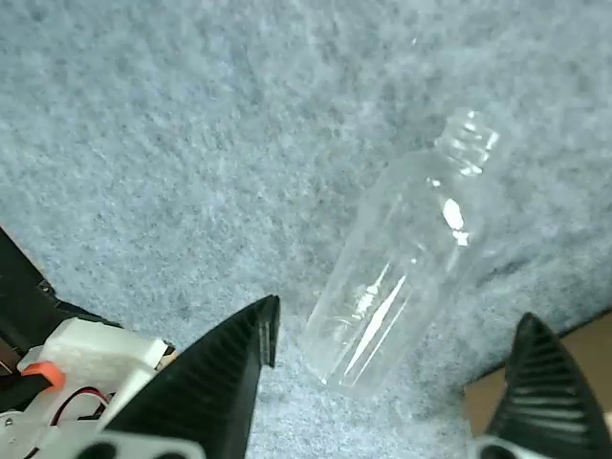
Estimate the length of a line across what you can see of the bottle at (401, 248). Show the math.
Real span ≈ 5.1 cm
Edges: (354, 227), (465, 277)
Span in pixels = √((465 - 354)² + (277 - 227)²) = 122 px
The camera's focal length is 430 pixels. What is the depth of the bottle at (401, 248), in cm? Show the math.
Distance = focal length · real span / span in pixels = 430 · 5.1 / 122 = 18.0 cm
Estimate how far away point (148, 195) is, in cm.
18.1
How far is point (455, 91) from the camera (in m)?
0.14
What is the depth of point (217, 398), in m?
0.09
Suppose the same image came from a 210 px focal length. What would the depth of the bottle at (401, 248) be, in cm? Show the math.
Distance = focal length · real span / span in pixels = 210 · 5.1 / 122 = 8.8 cm
